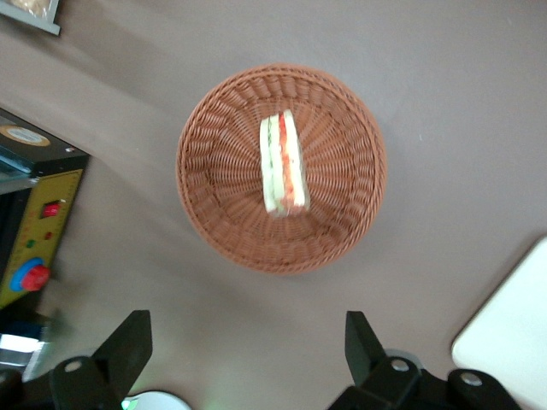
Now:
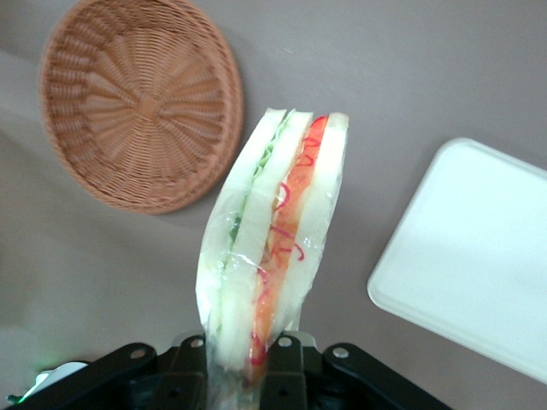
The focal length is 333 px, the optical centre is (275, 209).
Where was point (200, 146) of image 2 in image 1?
[324, 213]
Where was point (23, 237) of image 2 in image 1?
[118, 272]
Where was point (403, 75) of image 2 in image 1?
[521, 173]
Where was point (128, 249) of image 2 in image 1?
[228, 294]
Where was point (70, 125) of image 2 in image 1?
[198, 179]
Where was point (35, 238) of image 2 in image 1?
[131, 274]
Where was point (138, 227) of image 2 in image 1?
[241, 275]
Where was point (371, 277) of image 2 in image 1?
[457, 339]
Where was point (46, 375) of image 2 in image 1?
[128, 402]
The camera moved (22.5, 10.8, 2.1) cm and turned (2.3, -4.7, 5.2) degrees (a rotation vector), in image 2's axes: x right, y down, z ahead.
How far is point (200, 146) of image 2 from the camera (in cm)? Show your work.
Same point in image 1: (324, 213)
Lens distortion: small
With the camera's turn undone = (324, 213) rotated by (-2.3, 4.7, -5.2) degrees = (353, 221)
Disparity in x = 353 − 200 = 153 px
Pixels from centre = 353 − 275 = 78 px
Depth = (focal length × move right − pixels from centre × move ahead) / disparity = (333 × 22.5 − 78 × 2.1) / 153 = (7492.5 − 163.8) / 153 = 7328.7 / 153 = 47.9 cm
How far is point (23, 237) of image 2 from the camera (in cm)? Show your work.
Same point in image 1: (118, 272)
Lens distortion: small
With the camera's turn undone = (118, 272) rotated by (-2.3, 4.7, -5.2) degrees = (156, 296)
Disparity in x = 156 − 23 = 133 px
Pixels from centre = 156 − 275 = -119 px
Depth = (focal length × move right − pixels from centre × move ahead) / disparity = (333 × 22.5 − (-119) × 2.1) / 133 = (7492.5 − (-249.9)) / 133 = 7742.4 / 133 = 58.2 cm
